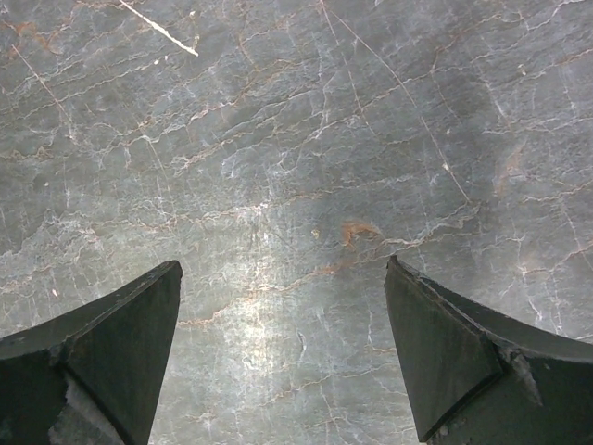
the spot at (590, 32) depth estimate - 174 millimetres
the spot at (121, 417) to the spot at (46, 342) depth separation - 22 millimetres
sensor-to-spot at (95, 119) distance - 250 millimetres
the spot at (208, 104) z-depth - 227 millimetres
